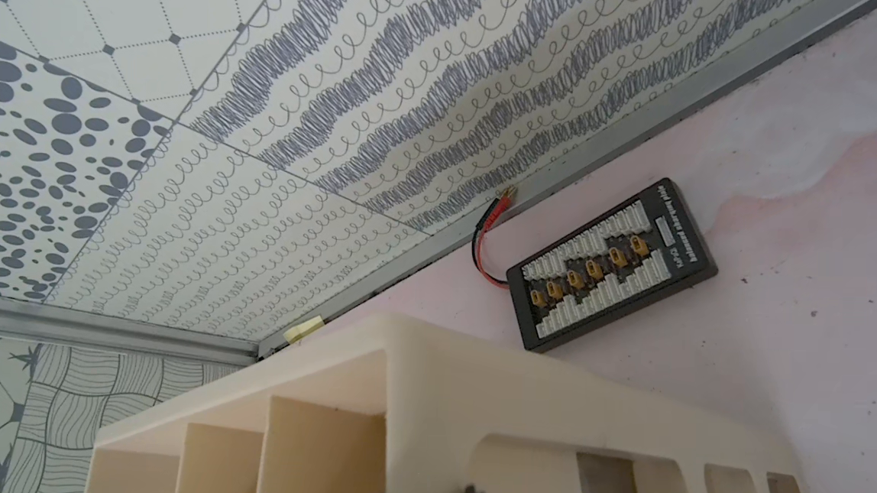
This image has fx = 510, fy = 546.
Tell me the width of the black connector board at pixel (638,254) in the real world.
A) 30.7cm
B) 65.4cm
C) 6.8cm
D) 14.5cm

C

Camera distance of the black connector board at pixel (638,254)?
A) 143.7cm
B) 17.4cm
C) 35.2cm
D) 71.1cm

C

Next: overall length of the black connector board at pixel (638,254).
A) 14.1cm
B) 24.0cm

A

